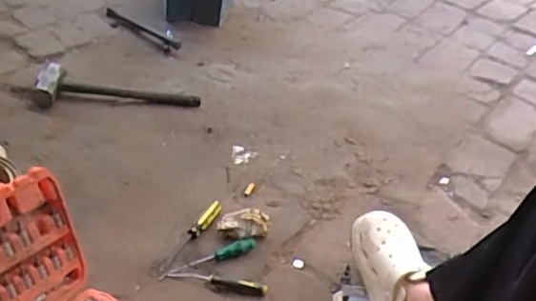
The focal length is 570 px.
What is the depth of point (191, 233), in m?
0.934
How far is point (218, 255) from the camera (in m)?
0.905
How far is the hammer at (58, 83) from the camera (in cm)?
120.6
